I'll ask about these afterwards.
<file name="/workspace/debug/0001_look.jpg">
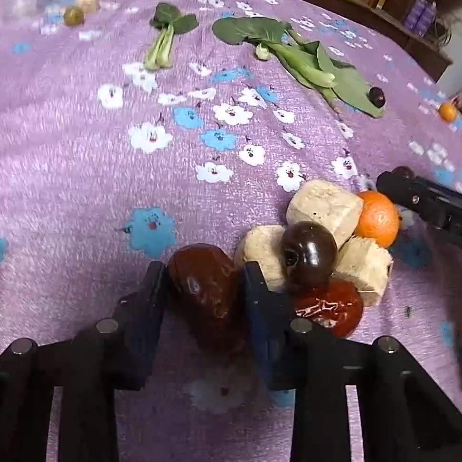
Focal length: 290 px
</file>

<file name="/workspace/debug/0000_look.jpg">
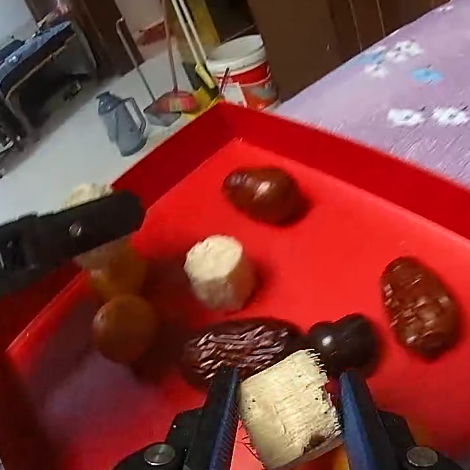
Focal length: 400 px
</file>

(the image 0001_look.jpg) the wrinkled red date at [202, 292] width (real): 0.024 metres
